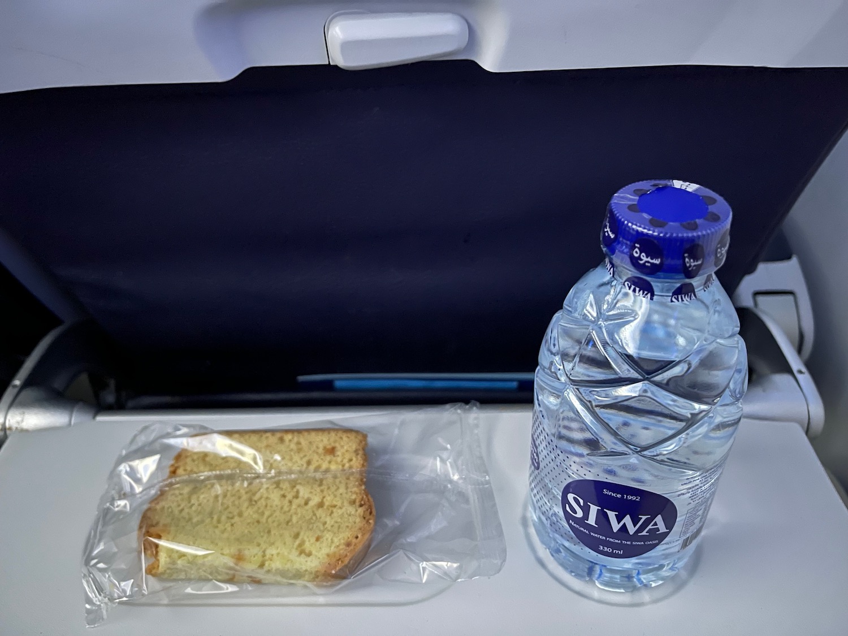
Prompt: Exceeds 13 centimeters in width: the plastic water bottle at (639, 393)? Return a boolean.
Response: False

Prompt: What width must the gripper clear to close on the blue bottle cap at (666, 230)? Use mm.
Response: About 36 millimeters across.

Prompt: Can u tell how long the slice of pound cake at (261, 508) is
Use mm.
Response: I'd guess 91 millimeters.

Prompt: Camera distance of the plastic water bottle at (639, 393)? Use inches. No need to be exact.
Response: Estimated at 13 inches.

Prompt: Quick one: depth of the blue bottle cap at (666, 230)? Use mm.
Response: Looks like 256 millimeters.

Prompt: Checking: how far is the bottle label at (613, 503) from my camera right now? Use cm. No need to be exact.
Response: I'd estimate 30 centimeters.

